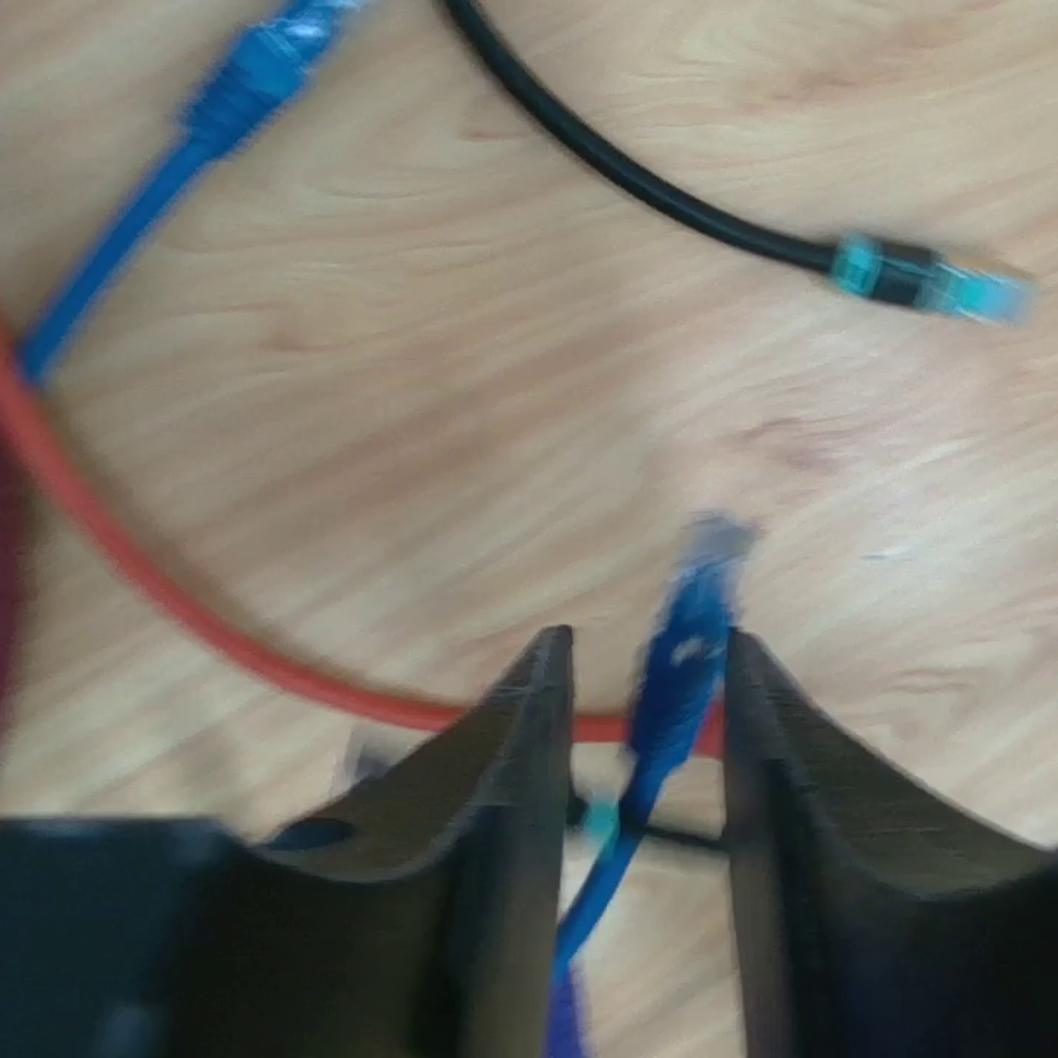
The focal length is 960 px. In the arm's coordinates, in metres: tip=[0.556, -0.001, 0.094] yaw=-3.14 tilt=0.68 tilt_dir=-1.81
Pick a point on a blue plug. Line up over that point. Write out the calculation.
Blue plug: pixel (707, 562)
Spot straight below the gripper: (592, 550)
Gap right in the picture ≈ 0.027 m
Gap up in the picture ≈ -0.004 m
Picture right, in the arm's axes = (cos(yaw), sin(yaw)) = (cos(-3.14), sin(-3.14)) = (-1.000, -0.002)
Picture up, in the arm's axes = (-sin(yaw), cos(yaw)) = (0.002, -1.000)
Move = gap right · picture right + gap up · picture up = 0.027 · (-1.000, -0.002) + (-0.004) · (0.002, -1.000) = (-0.027, 0.004) m
New position = tip + move = (0.556, -0.001) + (-0.027, 0.004) = (0.529, 0.003) m
Distance to move = √((-0.027)² + 0.004²) = 0.027 m
Lined up before moving (within 0.02 m)? 0.027 ≥ 0.02, so no
